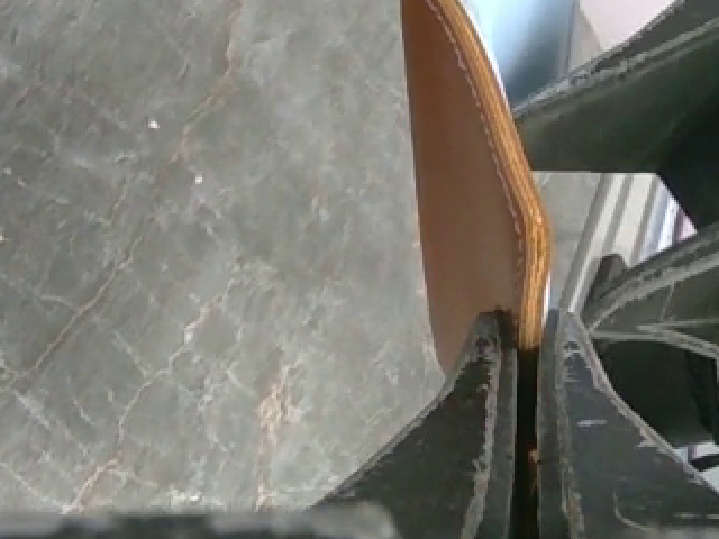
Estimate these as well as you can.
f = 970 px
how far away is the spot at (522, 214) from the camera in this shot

0.127m

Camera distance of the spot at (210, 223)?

0.346m

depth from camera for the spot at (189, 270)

0.335m

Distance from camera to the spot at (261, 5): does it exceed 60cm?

no

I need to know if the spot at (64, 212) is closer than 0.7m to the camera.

yes

